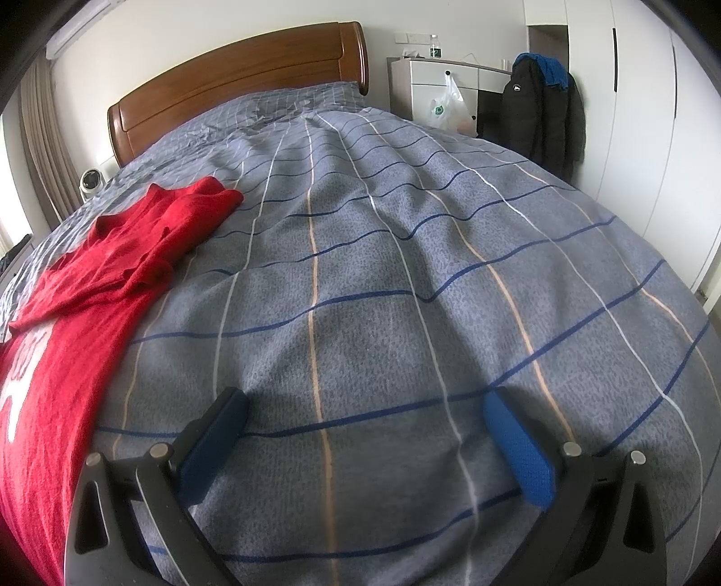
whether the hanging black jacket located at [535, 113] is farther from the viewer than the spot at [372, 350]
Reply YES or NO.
YES
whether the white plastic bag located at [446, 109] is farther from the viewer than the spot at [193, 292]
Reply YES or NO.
YES
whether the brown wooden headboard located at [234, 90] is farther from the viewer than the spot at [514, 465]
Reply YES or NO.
YES
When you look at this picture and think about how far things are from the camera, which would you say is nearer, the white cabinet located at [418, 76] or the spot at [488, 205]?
spot at [488, 205]
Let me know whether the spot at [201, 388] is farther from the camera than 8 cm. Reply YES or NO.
YES
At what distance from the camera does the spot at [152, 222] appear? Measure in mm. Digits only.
224
